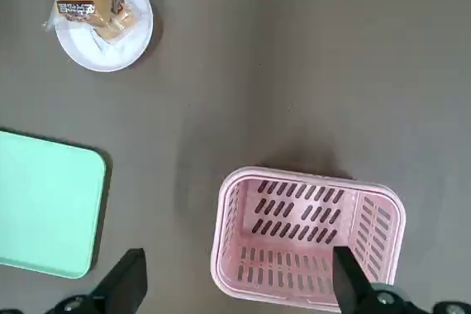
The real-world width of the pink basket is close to 28 centimeters.
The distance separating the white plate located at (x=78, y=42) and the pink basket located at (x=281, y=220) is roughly 51 centimeters.
